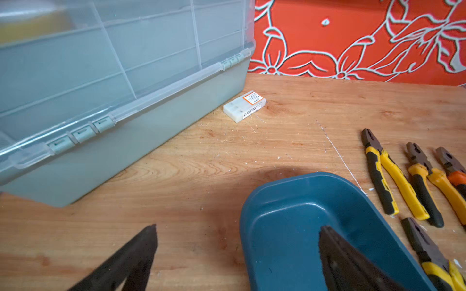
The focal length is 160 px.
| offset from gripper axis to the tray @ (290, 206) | 3.4 inches to the right and 4.3 inches down. |
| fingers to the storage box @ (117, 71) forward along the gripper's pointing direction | 4.6 inches. |
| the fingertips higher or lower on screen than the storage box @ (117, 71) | Lower. |
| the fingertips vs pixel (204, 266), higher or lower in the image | Higher. |
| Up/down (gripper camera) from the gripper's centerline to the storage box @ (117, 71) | Up. |
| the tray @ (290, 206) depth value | 9.8 inches. |
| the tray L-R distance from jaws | 3.4 inches to the right. |
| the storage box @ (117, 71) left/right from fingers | 4.7 inches to the left. |
